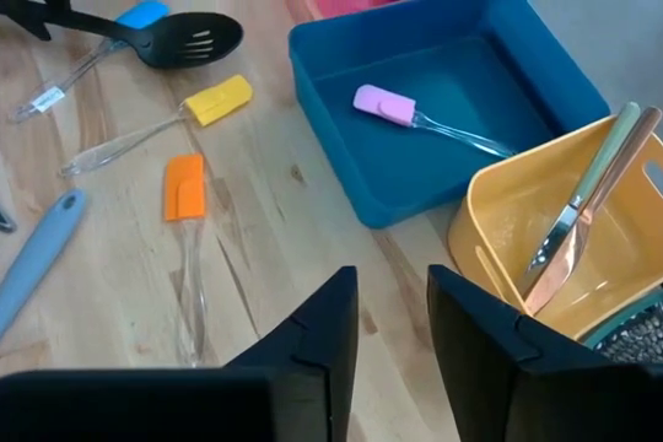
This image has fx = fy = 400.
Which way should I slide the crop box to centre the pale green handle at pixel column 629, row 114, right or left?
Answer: right
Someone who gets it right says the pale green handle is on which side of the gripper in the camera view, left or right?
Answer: right
